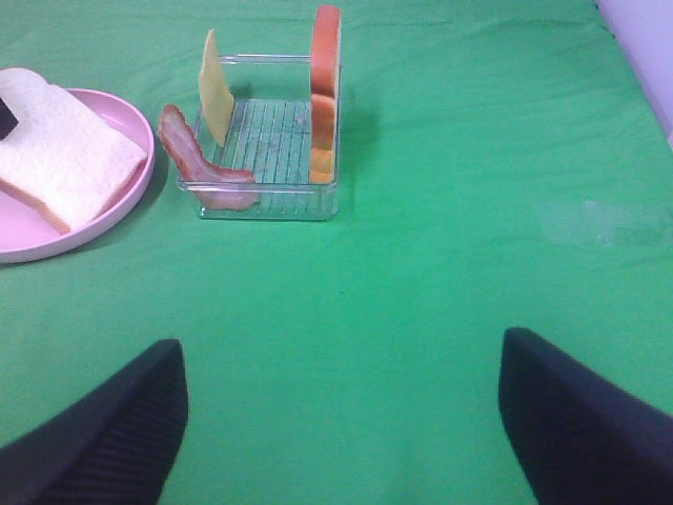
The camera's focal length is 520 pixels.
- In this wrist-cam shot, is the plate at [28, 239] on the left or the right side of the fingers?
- left
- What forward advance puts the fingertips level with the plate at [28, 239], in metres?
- approximately 0.320 m
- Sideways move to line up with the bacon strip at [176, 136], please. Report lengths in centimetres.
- 12.4 cm left
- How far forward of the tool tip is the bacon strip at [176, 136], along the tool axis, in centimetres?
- approximately 33.2 cm
